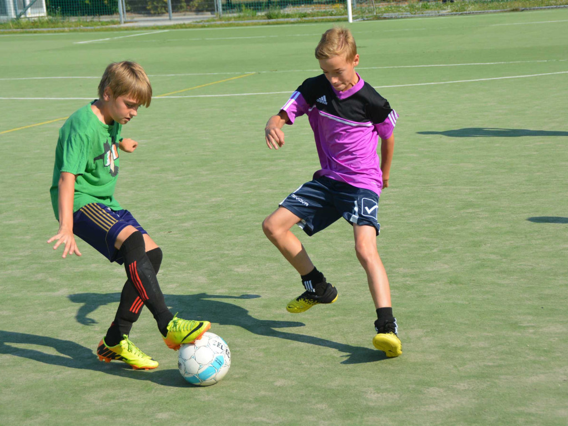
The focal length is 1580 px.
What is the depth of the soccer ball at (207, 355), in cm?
743.7
